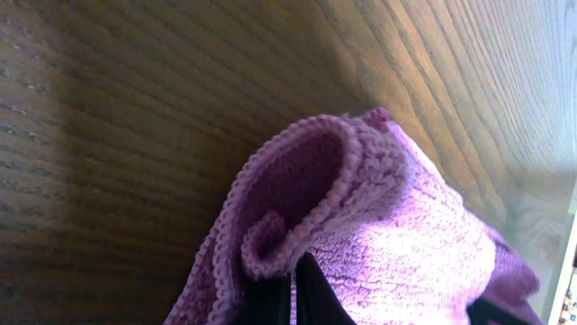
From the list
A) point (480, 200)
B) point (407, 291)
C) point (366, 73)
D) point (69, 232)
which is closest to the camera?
point (69, 232)

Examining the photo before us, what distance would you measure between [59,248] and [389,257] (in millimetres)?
122

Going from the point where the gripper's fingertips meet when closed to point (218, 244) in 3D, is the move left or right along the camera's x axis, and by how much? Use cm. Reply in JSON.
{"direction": "left", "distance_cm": 1.8}

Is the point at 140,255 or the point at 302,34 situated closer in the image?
the point at 140,255

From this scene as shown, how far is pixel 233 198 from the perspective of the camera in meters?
0.080

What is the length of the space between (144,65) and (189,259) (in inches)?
2.02

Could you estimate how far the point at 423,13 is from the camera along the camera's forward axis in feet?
0.451

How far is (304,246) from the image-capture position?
8.7 centimetres

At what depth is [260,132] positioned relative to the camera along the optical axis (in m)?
0.089

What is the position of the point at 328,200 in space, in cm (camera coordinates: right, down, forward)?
(1.1, 1.1, 8.5)

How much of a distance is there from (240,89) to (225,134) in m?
0.013

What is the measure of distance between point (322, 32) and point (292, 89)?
0.076ft

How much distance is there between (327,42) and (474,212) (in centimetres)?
20.5

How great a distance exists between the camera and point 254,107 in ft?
0.283

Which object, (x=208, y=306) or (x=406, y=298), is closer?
(x=208, y=306)

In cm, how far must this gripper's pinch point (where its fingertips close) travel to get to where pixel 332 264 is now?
2.2

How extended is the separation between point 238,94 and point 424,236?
122 millimetres

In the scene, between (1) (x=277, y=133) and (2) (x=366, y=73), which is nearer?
(1) (x=277, y=133)

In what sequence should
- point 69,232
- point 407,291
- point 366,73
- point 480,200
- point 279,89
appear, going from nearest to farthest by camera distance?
point 69,232, point 279,89, point 366,73, point 407,291, point 480,200

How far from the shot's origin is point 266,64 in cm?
8.6

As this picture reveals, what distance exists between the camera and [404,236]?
13.9 cm

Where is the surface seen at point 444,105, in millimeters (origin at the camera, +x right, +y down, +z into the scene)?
(89, -33, 167)

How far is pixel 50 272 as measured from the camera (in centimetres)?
6.1

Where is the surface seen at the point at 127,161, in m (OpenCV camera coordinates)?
(-0.037, 0.000, 0.067)

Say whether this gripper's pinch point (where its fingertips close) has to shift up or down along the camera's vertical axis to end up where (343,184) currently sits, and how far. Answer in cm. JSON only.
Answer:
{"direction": "up", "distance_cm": 2.8}

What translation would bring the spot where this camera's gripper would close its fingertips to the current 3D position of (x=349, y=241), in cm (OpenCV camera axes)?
(2.4, -0.3, 1.8)

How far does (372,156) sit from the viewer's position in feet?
0.307
